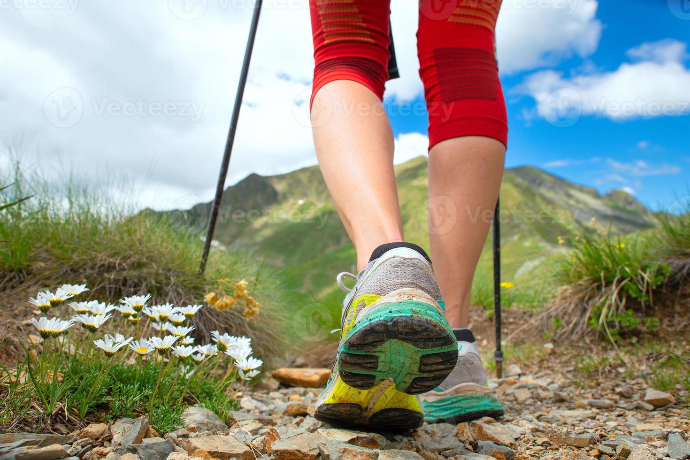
Query: What's the depth of the flat rock at (354, 437) in this frame?
a) 36 centimeters
b) 94 centimeters
c) 58 centimeters
d) 22 centimeters
Result: c)
Query: Give me the range from the camera to the hiking shoe at (389, 343).
a) 103 centimeters
b) 51 centimeters
Result: b)
Query: Order point (488, 180) and point (364, 245) by distance to the camera: which is closest?
a) point (364, 245)
b) point (488, 180)
Result: a)
